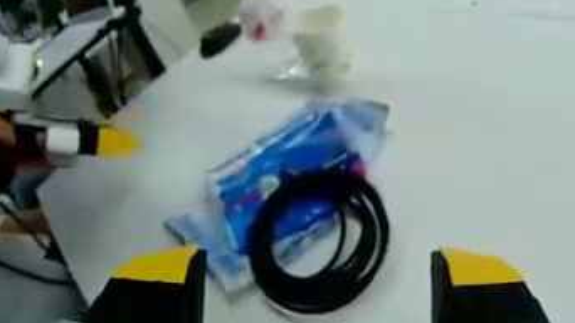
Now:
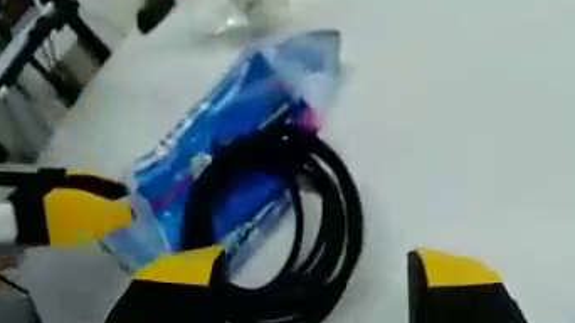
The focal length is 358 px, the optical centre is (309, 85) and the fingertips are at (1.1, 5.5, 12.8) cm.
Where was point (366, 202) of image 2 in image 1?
[394, 232]
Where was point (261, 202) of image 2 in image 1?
[314, 219]
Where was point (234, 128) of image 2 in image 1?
[301, 163]
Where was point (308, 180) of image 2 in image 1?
[353, 211]
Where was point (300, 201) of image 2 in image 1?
[345, 223]
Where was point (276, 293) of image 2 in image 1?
[319, 282]
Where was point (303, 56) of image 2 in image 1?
[360, 119]
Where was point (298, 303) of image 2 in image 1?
[333, 290]
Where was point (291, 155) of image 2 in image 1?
[343, 190]
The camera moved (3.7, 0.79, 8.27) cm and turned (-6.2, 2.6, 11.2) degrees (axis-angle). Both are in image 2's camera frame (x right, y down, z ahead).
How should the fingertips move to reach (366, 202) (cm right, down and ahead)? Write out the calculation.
In image 1: (394, 232)
Lens distortion: too large to triangulate
Depth ≈ 17.5 cm
Right of the camera ≈ 2.9 cm
Down from the camera ≈ 6.0 cm
Offset = (right, down, depth) − fingertips = (2.9, 6.0, 17.5) − (1.1, 5.5, 12.8) = (1.8, 0.5, 4.7) cm
If I closed now, would that point be between the fingertips? no
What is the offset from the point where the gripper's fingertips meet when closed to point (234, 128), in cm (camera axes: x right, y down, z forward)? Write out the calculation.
In image 1: (301, 163)
Lens distortion: small
With the camera's turn undone = (301, 163) rotated by (6.2, -2.6, -11.2) degrees = (296, 125)
Parallax in x = 296 − 234 = 62 px
Pixels from centre = 296 − 309 = -13 px
Depth = (focal length × move right − pixels from centre × move ahead) / parallax = (358 × 3.7 − (-13) × 8.27) / 62 = (1324.6 − (-107.51)) / 62 = 1432.11 / 62 = 23.1 cm
Right of the camera ≈ -5.0 cm
Down from the camera ≈ 2.8 cm
Offset = (right, down, depth) − fingertips = (-5.0, 2.8, 23.1) − (1.1, 5.5, 12.8) = (-6.1, -2.7, 10.3) cm
If I closed now, would that point be between the fingertips? no
